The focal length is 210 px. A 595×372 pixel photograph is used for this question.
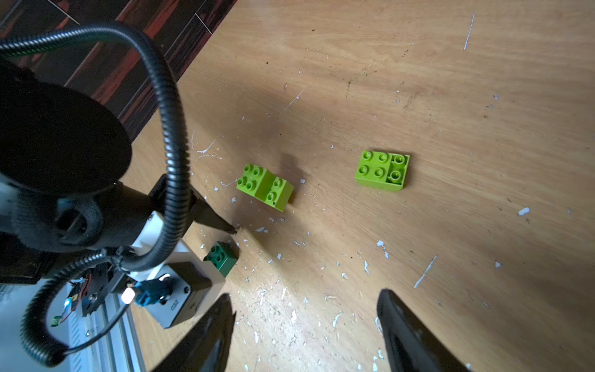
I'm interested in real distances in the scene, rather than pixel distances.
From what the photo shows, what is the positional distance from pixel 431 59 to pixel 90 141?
329 mm

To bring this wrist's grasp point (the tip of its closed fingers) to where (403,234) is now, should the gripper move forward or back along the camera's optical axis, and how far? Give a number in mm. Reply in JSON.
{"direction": "forward", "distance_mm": 102}

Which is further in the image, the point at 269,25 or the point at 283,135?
the point at 269,25

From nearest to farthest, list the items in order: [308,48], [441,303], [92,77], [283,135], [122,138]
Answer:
1. [122,138]
2. [441,303]
3. [283,135]
4. [308,48]
5. [92,77]

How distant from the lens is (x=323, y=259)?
0.222 metres

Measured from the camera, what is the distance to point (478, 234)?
0.566 feet

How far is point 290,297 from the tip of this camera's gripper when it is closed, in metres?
0.144

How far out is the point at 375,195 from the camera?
223 mm

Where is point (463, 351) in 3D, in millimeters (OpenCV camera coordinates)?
(118, 114, 152)

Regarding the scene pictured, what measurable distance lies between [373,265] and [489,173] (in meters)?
0.128

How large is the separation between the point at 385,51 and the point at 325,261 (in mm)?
273

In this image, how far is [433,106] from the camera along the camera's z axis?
230 mm

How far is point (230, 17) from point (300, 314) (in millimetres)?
718

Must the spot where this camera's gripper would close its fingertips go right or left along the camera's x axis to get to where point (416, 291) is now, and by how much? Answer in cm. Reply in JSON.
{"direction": "right", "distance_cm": 9.7}

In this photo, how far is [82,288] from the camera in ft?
1.266

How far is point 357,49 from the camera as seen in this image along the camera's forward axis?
316mm

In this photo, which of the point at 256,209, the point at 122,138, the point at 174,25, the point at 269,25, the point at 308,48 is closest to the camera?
the point at 122,138

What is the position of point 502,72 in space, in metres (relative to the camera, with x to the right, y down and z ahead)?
(0.204, -0.105, 0.211)

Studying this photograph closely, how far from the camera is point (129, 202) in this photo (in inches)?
6.65

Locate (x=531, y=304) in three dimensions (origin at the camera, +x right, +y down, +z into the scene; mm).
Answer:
(161, 78, 145)

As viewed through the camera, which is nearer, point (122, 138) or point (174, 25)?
point (122, 138)

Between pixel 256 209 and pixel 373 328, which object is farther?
pixel 256 209

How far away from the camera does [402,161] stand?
20.1 centimetres

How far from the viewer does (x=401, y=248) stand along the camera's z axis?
194 mm

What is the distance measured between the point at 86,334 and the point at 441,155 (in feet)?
1.969

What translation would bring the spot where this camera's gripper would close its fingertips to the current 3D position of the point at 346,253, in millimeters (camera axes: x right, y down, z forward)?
(46, 16, 119)

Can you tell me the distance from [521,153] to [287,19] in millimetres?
459
